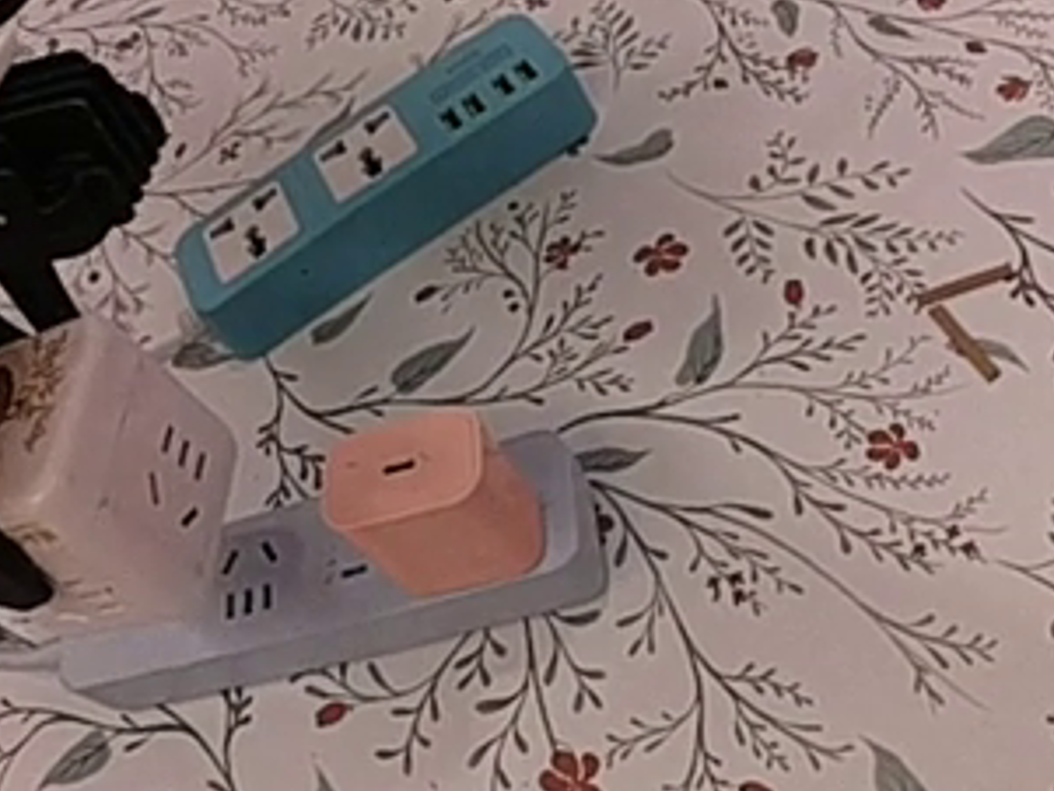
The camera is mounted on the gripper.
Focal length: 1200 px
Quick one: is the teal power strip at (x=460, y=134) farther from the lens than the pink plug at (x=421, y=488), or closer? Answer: farther
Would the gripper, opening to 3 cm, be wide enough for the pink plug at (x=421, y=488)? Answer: no
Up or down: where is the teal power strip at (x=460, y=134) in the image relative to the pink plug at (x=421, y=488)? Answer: up
